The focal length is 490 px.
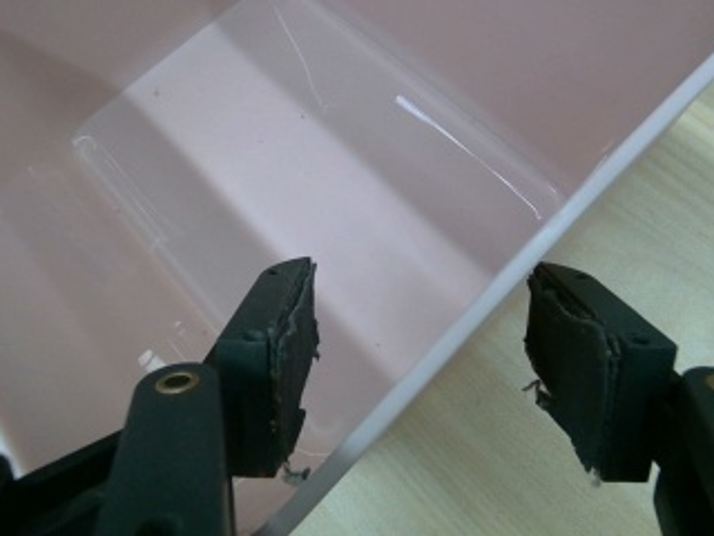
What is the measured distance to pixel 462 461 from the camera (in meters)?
0.176

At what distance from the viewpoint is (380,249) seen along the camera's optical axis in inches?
7.99

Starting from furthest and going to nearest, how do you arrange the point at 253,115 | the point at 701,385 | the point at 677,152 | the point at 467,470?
the point at 253,115, the point at 677,152, the point at 467,470, the point at 701,385

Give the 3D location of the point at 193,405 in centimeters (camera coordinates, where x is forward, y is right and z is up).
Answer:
(6.5, -2.1, -1.8)

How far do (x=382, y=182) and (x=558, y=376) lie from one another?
14.2cm

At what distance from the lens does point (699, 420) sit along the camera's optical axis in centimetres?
5.9

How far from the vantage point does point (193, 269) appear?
0.700 ft

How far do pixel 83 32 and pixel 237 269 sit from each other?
0.128 meters

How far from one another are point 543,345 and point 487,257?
107 mm

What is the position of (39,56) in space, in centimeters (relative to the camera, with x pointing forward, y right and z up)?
(21.6, -13.8, 9.2)

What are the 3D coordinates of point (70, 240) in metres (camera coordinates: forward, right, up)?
(0.215, -0.124, 0.012)

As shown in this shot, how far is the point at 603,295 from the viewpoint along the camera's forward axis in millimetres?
83

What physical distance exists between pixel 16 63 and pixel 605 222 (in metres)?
0.256

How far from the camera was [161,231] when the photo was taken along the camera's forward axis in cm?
22.1

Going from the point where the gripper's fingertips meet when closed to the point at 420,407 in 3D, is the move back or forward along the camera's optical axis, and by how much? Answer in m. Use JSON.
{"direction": "forward", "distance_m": 0.072}

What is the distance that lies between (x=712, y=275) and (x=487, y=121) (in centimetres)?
11.0

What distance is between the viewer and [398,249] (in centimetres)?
20.2

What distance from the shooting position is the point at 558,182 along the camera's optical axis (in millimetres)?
200

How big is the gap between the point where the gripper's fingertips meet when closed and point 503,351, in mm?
89

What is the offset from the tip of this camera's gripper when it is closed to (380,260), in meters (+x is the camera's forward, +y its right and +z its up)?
(0.090, -0.004, 0.010)

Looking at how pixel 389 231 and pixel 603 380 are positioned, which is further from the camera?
pixel 389 231

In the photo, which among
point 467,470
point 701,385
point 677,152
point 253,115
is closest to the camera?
point 701,385

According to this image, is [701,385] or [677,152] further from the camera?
[677,152]

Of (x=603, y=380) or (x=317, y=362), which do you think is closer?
(x=603, y=380)

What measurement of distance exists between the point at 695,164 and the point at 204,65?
0.232 metres

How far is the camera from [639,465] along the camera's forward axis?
72mm

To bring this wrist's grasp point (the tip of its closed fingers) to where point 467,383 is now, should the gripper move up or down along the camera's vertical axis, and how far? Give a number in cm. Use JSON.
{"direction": "down", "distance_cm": 3.8}
